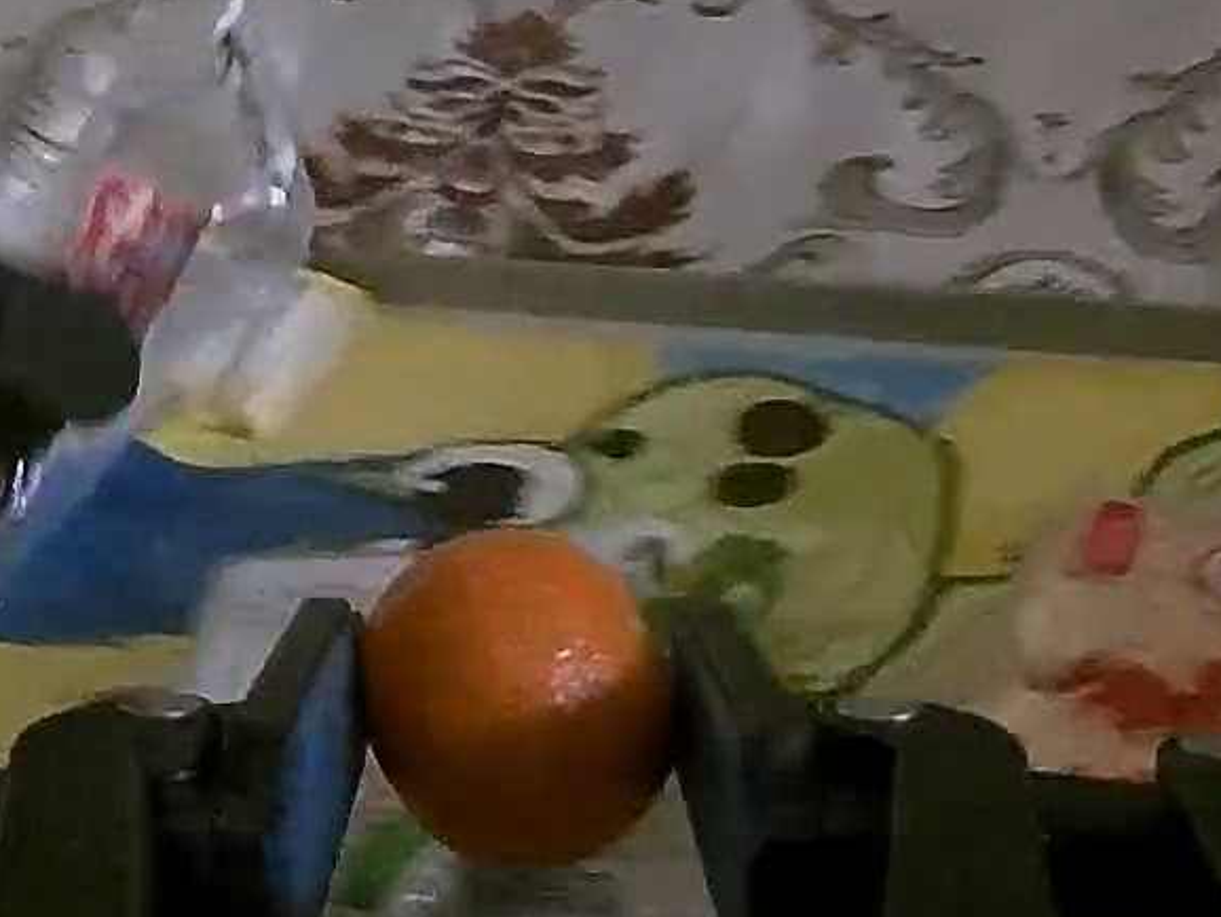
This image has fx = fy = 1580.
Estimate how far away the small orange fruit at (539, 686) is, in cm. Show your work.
Physical size ~ 2.5 cm
Edge pixels: (386, 771), (647, 627)
Apparent size = sqrt((647 - 386)**2 + (771 - 627)**2) = 298 px
Depth = focal length * physical size / apparent size = 1580 * 2.5 / 298 = 13.3 cm
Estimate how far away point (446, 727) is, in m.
0.127
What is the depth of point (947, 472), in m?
0.357
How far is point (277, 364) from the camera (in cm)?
45.1
